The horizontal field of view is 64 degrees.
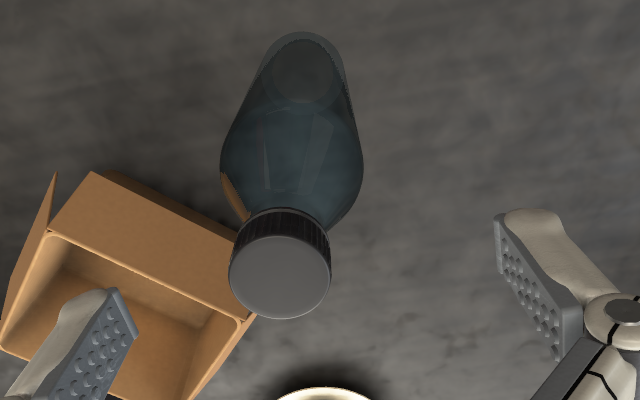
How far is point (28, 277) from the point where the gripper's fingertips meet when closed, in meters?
0.336

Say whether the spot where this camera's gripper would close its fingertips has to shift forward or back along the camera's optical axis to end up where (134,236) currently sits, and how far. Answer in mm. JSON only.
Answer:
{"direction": "forward", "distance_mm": 268}

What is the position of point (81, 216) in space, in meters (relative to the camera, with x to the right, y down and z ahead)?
(-0.178, 0.012, 0.384)

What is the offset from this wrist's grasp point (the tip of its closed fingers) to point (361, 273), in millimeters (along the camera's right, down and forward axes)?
(46, 57, 399)

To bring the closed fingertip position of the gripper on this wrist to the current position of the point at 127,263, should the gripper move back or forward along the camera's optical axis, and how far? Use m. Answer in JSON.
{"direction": "forward", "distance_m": 0.253}

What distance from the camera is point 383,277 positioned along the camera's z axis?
0.530 metres

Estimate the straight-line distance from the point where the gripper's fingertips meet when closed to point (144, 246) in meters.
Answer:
0.299

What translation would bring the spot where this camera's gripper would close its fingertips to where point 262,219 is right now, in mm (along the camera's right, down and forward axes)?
(-16, -12, 44)

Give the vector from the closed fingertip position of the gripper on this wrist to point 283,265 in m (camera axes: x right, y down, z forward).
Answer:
(-0.008, 0.003, 0.037)

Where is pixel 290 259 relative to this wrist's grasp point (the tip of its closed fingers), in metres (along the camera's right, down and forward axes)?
(-0.006, 0.001, 0.036)

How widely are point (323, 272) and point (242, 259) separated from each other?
0.086ft

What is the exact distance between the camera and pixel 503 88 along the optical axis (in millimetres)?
443

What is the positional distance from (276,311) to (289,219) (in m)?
0.032

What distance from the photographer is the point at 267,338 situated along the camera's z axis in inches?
22.25

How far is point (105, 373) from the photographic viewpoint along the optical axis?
117 mm

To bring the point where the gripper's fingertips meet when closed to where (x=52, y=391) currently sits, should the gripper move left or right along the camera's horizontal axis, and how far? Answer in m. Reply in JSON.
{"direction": "left", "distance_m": 0.048}

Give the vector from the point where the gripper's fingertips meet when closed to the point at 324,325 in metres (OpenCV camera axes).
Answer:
(0.008, 0.117, 0.429)

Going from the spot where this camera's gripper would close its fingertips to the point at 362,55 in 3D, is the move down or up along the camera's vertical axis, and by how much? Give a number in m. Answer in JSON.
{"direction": "up", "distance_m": 0.139}

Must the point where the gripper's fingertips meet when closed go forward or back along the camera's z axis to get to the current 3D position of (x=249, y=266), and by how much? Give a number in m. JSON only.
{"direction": "forward", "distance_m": 0.037}
